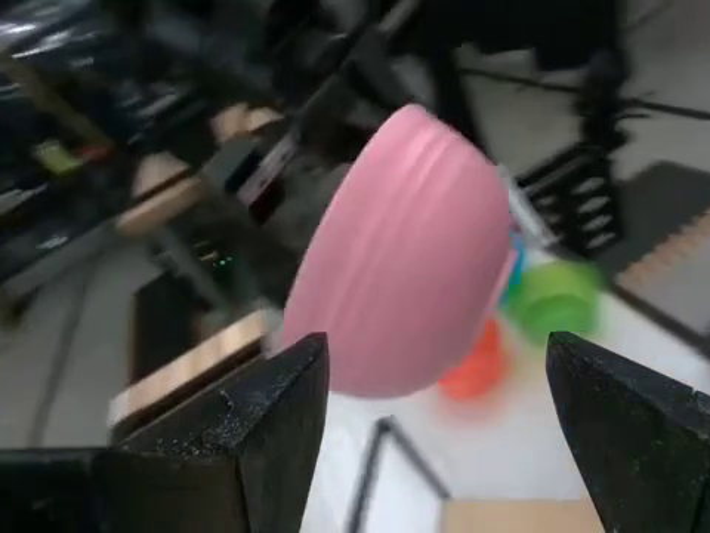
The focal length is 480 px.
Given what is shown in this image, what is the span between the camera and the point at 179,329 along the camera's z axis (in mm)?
2729

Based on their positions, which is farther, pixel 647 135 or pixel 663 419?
pixel 647 135

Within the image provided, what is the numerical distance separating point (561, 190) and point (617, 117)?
15.9 cm

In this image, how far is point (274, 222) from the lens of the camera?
0.28 m

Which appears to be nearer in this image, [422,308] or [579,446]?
[579,446]

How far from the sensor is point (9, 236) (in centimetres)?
398.8

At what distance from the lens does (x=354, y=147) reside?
0.936ft

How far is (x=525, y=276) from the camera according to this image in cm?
64.4

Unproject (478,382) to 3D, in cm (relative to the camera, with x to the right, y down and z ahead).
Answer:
(15.0, 14.0, 56.7)

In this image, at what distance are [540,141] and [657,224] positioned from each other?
102.6cm

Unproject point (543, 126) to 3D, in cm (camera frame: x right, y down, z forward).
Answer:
(118.4, -87.7, 291.6)

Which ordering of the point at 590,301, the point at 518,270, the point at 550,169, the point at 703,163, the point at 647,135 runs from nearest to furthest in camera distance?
the point at 590,301 < the point at 518,270 < the point at 550,169 < the point at 703,163 < the point at 647,135

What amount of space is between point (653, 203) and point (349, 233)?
7.752 ft

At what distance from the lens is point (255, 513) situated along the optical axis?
0.07 metres

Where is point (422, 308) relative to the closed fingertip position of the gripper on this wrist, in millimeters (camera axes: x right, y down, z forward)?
(6, -4, 72)

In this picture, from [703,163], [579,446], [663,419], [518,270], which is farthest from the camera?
[703,163]

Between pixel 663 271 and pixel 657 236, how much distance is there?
236 mm

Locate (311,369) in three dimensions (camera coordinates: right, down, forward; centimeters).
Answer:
(-0.8, 1.9, 9.1)

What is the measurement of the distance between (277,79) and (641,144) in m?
2.79

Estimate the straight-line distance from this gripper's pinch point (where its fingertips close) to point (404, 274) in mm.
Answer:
68

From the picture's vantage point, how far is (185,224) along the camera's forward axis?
2.31 metres

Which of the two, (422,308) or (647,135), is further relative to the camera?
(647,135)

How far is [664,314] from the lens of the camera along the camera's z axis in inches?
20.90

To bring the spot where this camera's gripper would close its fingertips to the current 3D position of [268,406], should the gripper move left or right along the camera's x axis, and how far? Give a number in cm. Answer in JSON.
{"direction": "left", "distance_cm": 3.2}

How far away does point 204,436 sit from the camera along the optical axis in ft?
0.21

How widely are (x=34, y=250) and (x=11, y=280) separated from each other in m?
0.32

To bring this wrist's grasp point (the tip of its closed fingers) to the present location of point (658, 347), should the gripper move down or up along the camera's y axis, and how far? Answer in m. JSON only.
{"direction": "down", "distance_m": 0.070}
